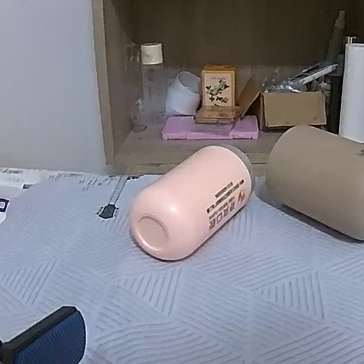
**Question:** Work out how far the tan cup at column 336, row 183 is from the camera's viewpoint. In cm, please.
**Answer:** 36.5

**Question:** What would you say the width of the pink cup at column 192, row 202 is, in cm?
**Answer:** 5.9

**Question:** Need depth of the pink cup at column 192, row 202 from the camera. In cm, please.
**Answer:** 34.5

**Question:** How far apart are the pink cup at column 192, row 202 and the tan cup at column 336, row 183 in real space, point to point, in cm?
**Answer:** 11.2

